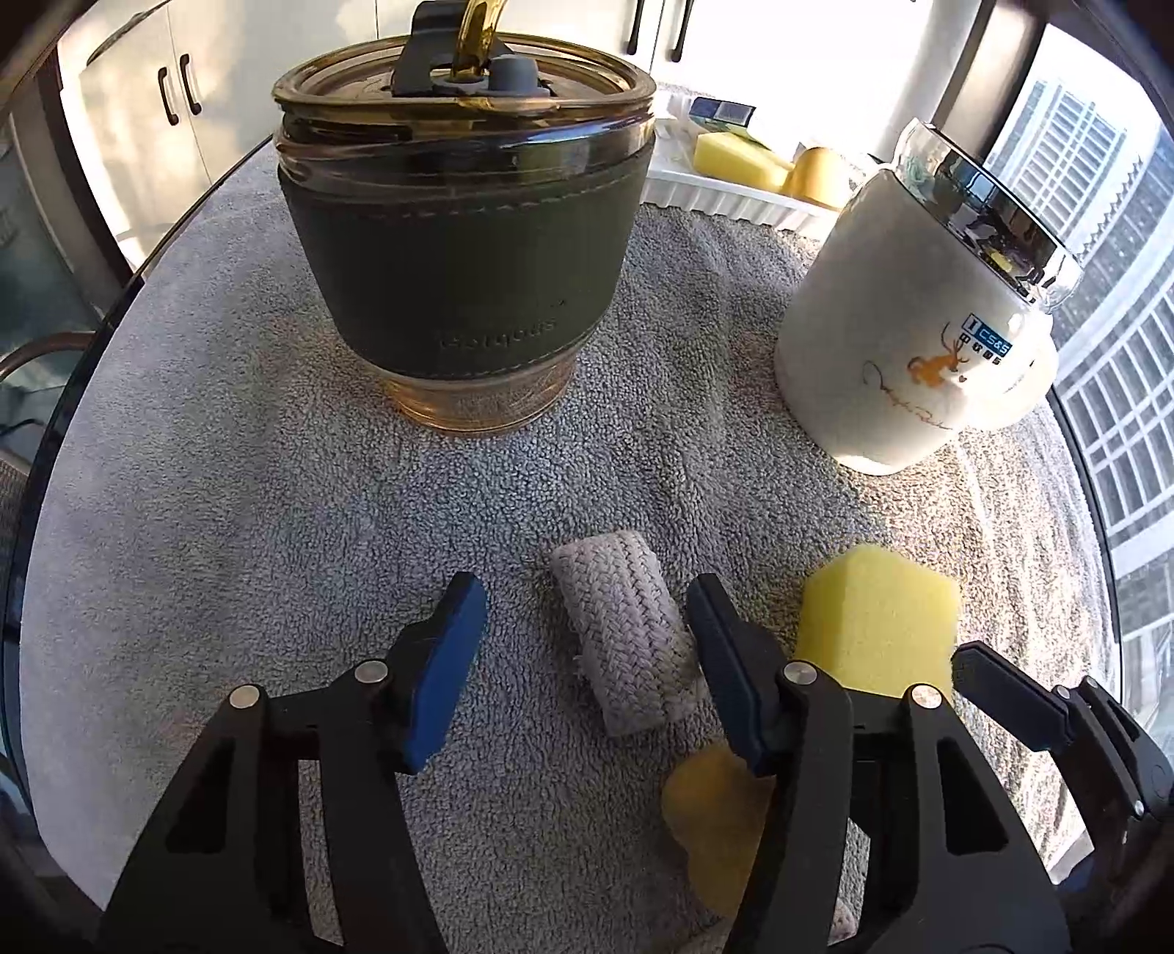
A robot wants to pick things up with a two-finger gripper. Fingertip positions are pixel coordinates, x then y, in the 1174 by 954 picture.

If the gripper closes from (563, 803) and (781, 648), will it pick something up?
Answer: No

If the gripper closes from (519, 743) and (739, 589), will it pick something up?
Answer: Yes

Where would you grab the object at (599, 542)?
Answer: [[527, 652], [713, 610]]

